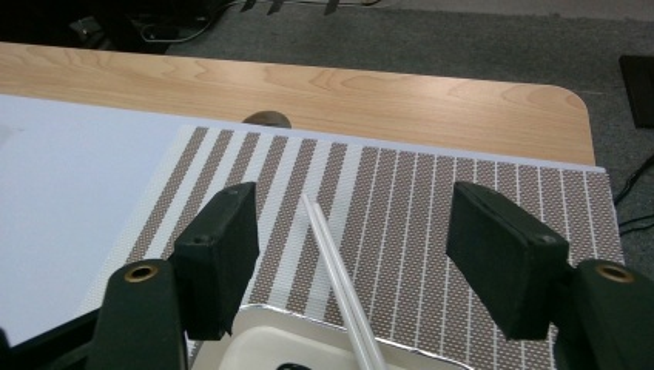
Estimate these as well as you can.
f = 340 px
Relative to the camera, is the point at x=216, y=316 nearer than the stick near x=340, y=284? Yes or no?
Yes
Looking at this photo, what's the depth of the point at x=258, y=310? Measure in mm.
174 mm from the camera.
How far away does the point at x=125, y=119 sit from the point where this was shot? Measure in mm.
Somewhere near 286 mm.
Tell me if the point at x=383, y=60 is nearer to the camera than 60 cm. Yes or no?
No
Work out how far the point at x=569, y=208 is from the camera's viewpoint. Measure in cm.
It's about 19.7 cm away.
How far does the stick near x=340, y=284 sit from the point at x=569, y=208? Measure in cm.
My estimate is 14.4 cm.
